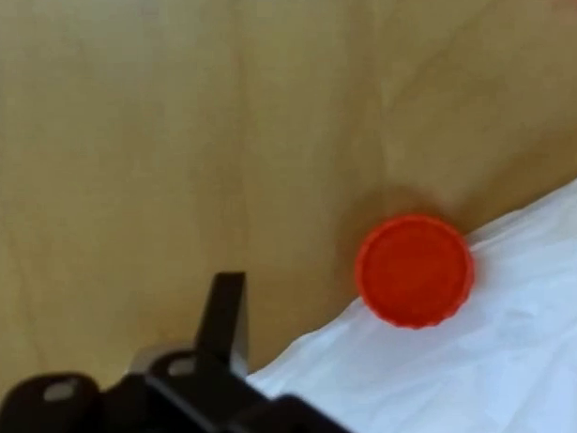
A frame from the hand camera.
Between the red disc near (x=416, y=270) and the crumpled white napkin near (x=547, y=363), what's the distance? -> 2.2 inches.
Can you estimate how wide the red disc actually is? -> 1.3 inches.
